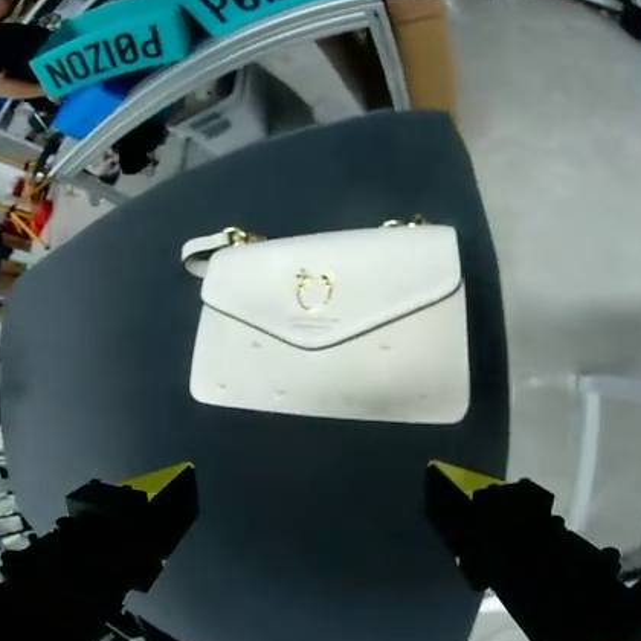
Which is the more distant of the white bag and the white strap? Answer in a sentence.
Measured from the camera, the farther of the white bag and the white strap is the white strap.
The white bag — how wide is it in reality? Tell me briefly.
The width of the white bag is 0.123 meters.
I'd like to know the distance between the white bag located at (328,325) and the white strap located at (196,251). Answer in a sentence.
A string stretched from the white bag located at (328,325) to the white strap located at (196,251) would measure 0.150 meters.
